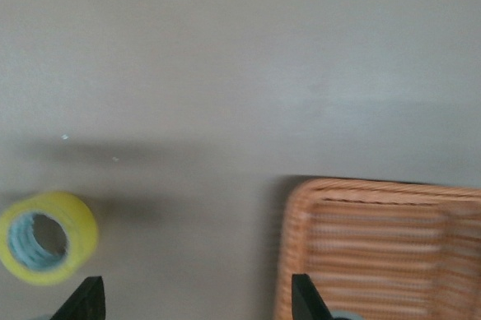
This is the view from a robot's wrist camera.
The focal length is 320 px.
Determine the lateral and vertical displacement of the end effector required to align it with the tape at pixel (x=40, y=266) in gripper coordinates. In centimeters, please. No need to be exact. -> left by 20 centimeters, then down by 8 centimeters
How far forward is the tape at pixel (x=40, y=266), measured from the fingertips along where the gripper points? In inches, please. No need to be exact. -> approx. 8 inches
